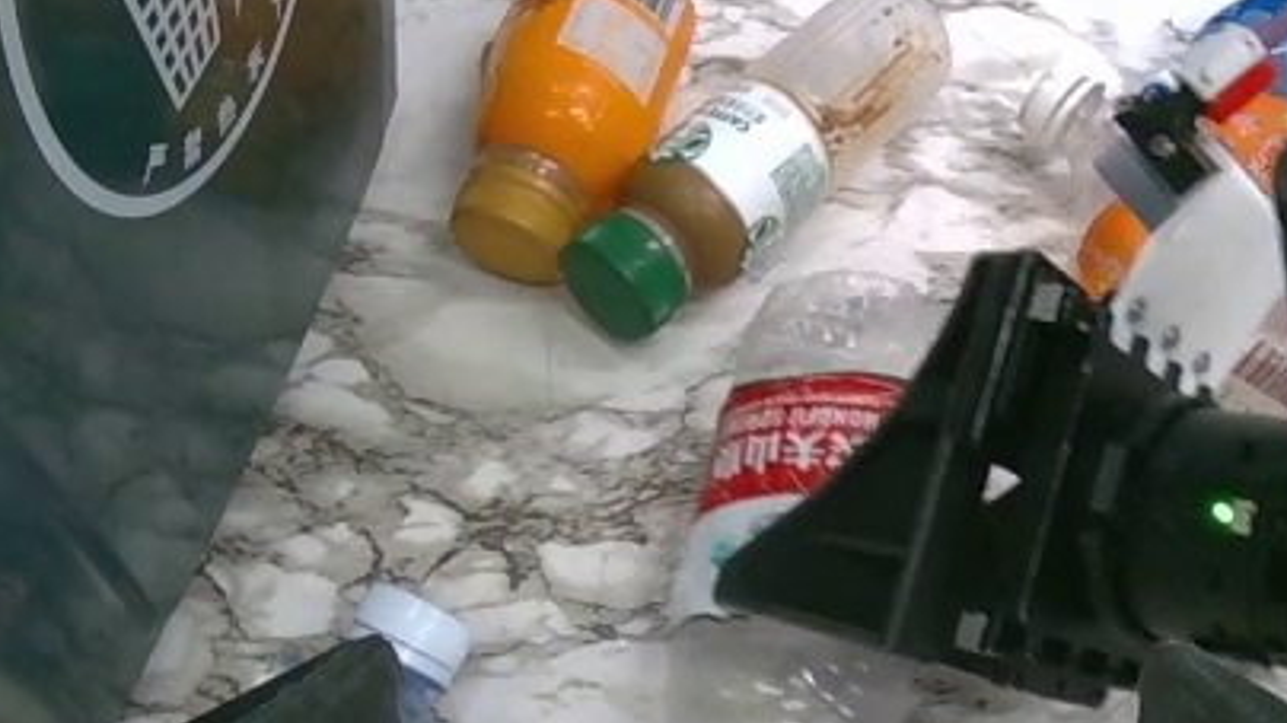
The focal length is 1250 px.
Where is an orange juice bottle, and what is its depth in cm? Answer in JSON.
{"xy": [590, 52], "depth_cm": 40.8}
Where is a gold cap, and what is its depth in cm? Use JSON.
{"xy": [517, 214], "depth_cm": 39.8}
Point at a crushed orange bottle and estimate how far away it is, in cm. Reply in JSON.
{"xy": [1107, 243], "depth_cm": 43.7}
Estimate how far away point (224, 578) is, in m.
0.37
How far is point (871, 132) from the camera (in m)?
0.45
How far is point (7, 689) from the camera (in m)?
0.28
